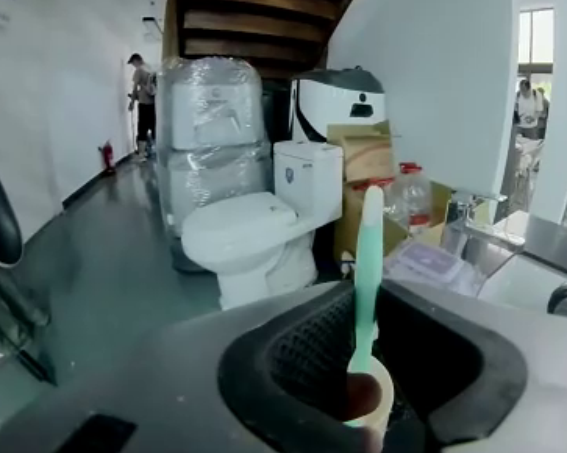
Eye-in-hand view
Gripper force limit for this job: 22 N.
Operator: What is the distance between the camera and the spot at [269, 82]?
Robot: 2.02 m
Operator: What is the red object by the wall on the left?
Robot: It looks like a fire extinguisher standing on the floor.
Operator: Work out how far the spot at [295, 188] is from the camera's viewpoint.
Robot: 1.05 m
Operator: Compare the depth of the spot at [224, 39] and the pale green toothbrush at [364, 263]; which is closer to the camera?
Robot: The pale green toothbrush at [364, 263]
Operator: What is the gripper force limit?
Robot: The gripper force limit is 22 N.
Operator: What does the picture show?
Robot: A gripper holds a pale green, brush-like item in front of a white toilet, wrapped goods and boxes under a wooden staircase, with people in the background.
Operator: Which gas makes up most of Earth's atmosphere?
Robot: Nitrogen
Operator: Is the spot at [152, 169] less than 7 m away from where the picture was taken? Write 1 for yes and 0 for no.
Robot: 1
